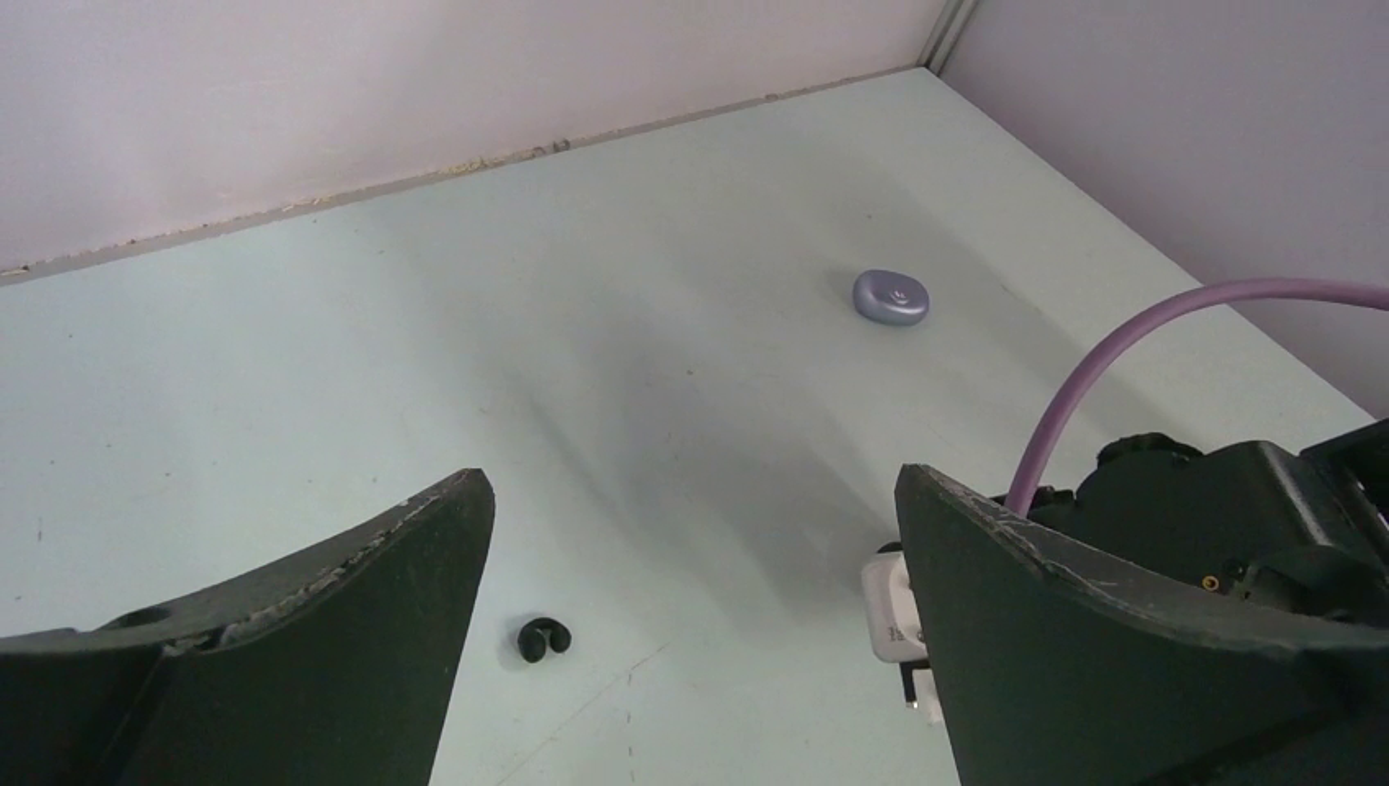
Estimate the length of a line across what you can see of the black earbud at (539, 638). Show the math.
Actual size ≈ 2.6 cm
Endpoints: (517, 647), (566, 629)
Size in the image = √((566 - 517)² + (647 - 629)²) = 52 px
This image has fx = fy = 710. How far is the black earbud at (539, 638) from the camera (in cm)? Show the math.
Depth = focal length · actual size / size in the image = 710 · 2.6 / 52 = 35.5 cm
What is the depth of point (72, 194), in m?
0.43
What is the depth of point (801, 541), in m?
0.45
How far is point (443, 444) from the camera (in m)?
0.43
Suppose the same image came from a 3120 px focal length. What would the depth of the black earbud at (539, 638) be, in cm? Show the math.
Depth = focal length · actual size / size in the image = 3120 · 2.6 / 52 = 156.0 cm
